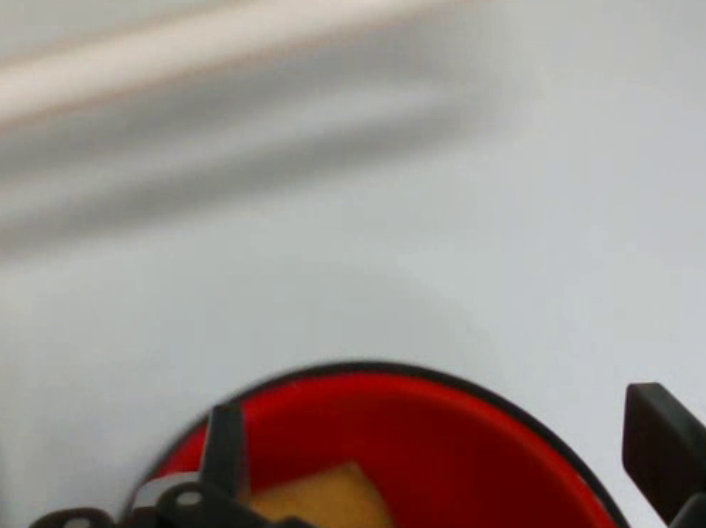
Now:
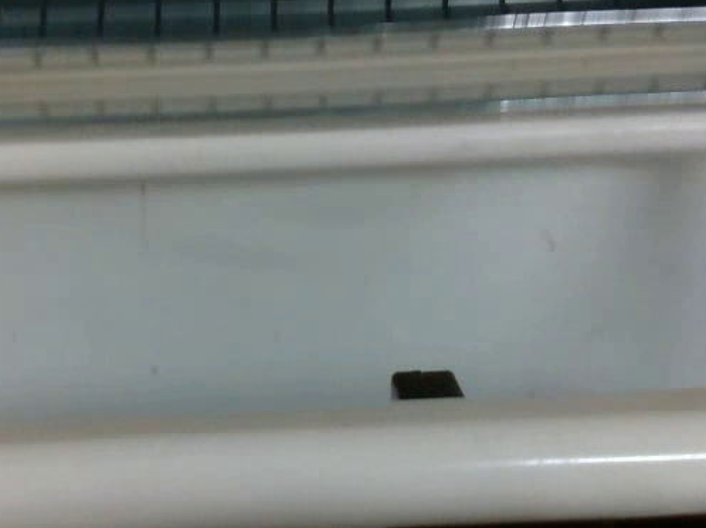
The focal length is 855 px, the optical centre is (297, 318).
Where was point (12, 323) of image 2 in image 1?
out of view
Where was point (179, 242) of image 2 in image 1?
out of view
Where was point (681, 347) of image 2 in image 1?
out of view
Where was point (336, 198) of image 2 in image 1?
out of view
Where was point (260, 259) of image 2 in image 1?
out of view
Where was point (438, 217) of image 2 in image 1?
out of view
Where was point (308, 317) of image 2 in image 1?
out of view
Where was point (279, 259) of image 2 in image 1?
out of view
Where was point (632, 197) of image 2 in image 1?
out of view
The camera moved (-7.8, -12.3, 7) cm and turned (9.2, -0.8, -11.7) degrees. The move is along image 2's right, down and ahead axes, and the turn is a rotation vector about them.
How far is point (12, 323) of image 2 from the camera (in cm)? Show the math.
Match in image 1: out of view, so can't triangulate
Estimated depth ≈ 35.7 cm
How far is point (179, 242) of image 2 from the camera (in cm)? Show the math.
Match in image 1: out of view, so can't triangulate
Estimated depth ≈ 37.4 cm
